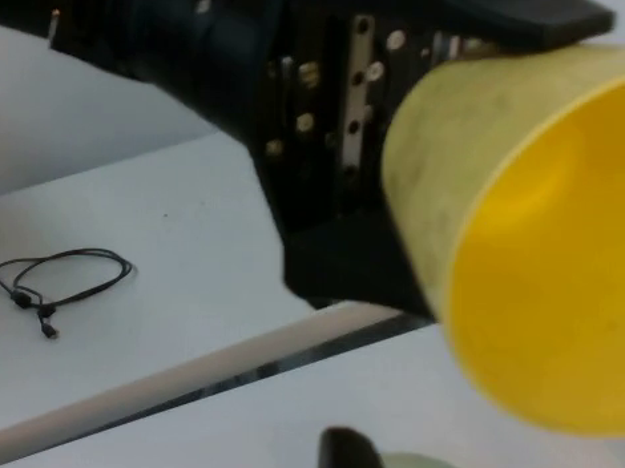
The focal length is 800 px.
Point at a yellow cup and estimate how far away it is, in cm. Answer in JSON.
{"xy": [505, 152], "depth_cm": 13.3}
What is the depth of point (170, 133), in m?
1.18
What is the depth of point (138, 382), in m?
0.69
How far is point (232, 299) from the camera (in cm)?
79.7
